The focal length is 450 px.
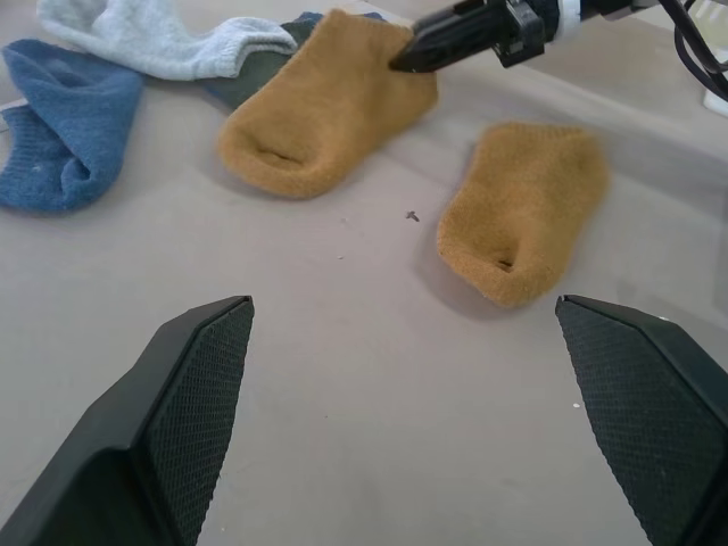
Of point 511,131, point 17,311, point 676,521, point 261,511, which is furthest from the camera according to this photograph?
point 511,131

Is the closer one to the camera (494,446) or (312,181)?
(494,446)

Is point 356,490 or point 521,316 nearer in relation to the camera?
point 356,490

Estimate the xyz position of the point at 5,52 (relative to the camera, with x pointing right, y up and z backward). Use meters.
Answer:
(-0.211, 0.131, -0.259)

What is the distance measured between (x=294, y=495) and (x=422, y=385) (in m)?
0.06

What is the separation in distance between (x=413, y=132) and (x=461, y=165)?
42 mm

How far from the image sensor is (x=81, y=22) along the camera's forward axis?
0.964 feet

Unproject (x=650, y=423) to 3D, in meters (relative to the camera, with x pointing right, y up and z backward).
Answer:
(0.045, -0.023, -0.070)

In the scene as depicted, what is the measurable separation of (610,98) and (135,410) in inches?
16.93

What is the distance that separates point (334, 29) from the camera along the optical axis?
27.9 cm

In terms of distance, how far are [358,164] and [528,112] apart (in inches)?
6.23

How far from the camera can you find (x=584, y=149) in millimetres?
280

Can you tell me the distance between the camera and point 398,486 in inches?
5.83

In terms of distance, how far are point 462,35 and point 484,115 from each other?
6.0cm

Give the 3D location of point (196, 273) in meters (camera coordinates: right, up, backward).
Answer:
(-0.073, 0.001, -0.192)

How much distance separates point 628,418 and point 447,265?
146 mm

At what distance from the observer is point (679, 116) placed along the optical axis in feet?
1.23

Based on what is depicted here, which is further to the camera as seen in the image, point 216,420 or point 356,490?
point 356,490

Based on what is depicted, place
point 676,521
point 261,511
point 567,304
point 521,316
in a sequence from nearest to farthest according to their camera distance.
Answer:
point 676,521
point 567,304
point 261,511
point 521,316

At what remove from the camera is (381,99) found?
29.1 cm

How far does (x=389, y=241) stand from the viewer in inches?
8.82

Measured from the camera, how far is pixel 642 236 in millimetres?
257

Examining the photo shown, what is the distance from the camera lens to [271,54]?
302 millimetres
